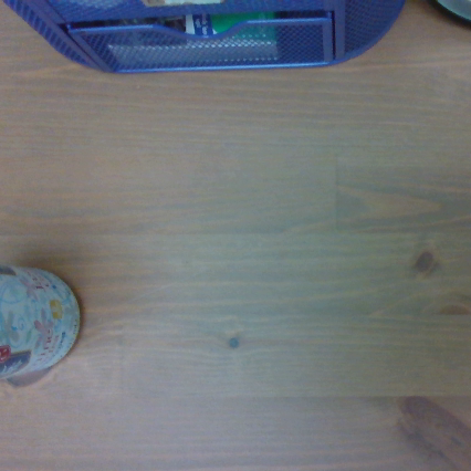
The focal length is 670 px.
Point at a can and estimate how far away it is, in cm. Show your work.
Position in the image: (14, 323)
Endpoints: (24, 268), (24, 375)
Size in pixels = 375 - 268 = 107 px
Actual size ≈ 5.2 cm
Distance = focal length · actual size / size in pixels = 670 · 5.2 / 107 = 32.6 cm
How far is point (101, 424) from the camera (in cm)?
37.1
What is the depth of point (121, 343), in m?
0.373
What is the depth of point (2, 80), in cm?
37.9
